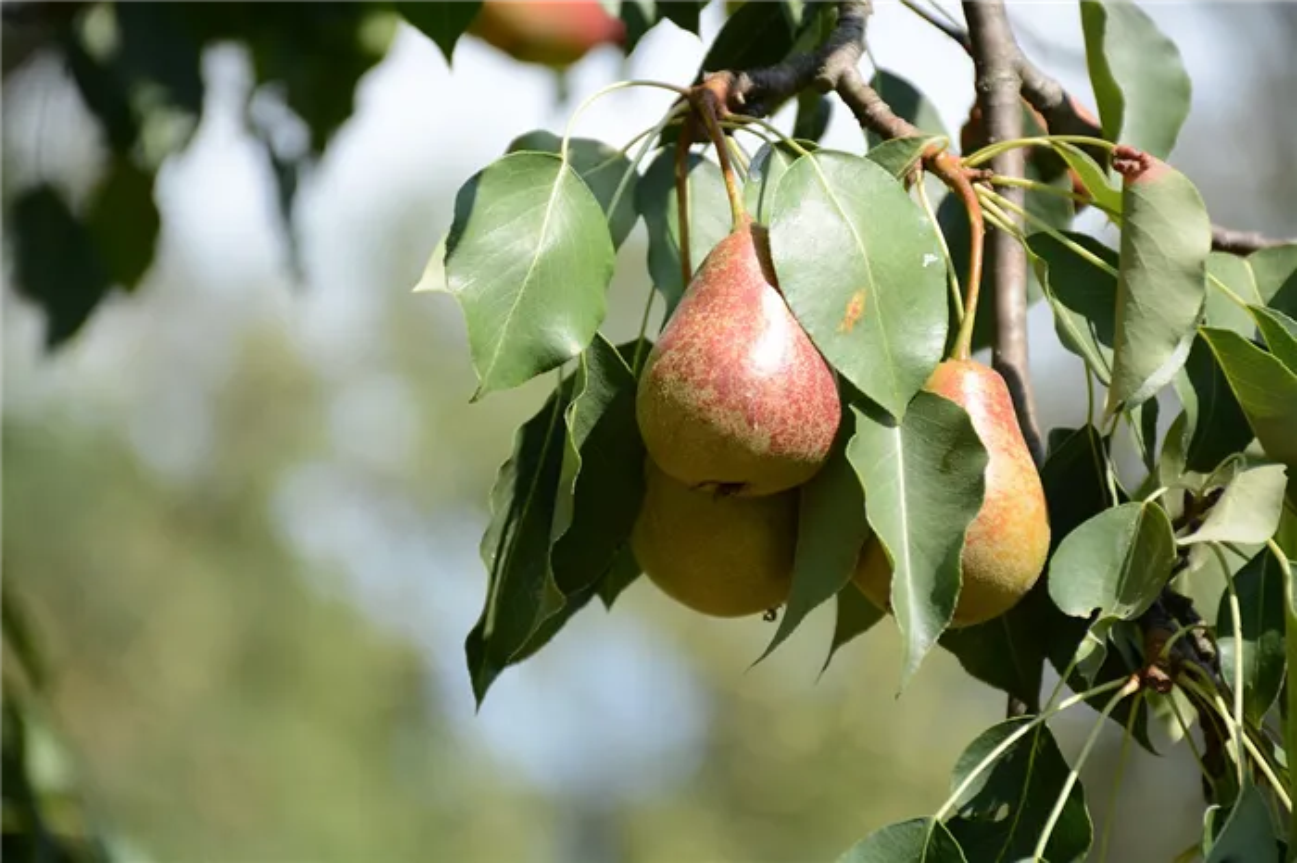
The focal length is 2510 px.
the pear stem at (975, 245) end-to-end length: 6.0 centimeters
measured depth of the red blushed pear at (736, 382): 72.3 centimeters
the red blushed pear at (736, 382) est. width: 5.6 centimeters
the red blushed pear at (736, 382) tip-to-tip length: 8.1 centimeters
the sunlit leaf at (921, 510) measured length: 8.1 centimeters
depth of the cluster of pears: 72.1 centimeters
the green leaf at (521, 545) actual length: 10.5 centimeters
